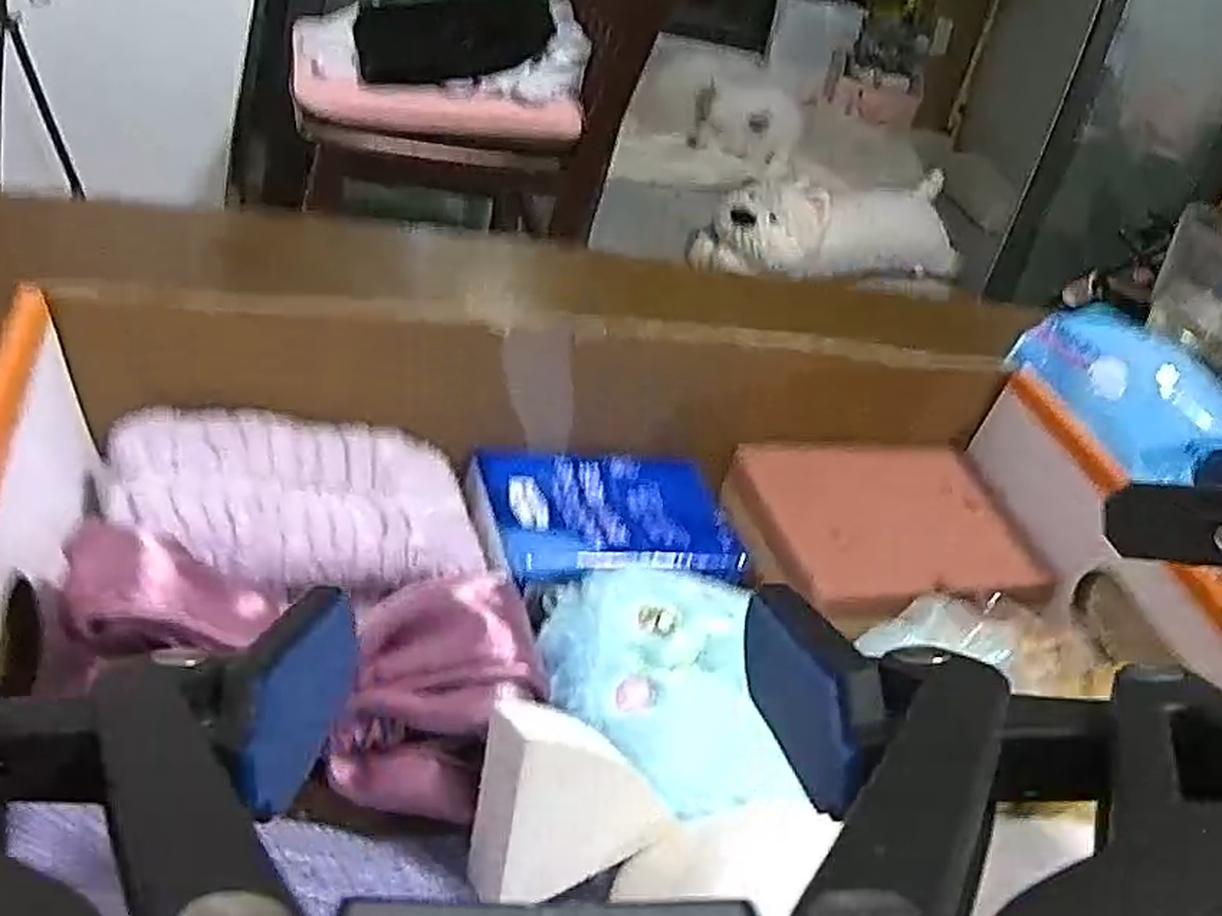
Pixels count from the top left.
With the white sponge at (559, 810) as reference, answer right or left: where is the orange-edged cardboard box at (13, 422) in the image?
=> Left
In the image, is the white sponge at (559, 810) up or down from the orange-edged cardboard box at (13, 422)?
=> Down
In the photo, is the light-blue plush right or left of the pink satin scrunchie?
=> Right
Seen from the wrist camera, is moving the blue tissue pack toward the orange-edged cardboard box at (13, 422) a move to the right or to the left?
=> Left
Which direction, right or left, gets the blue tissue pack over to the terracotta sponge at (876, 522)?
=> Right
With the pink satin scrunchie as the reference, is the orange-edged cardboard box at (13, 422) down or up on screen?
=> Up
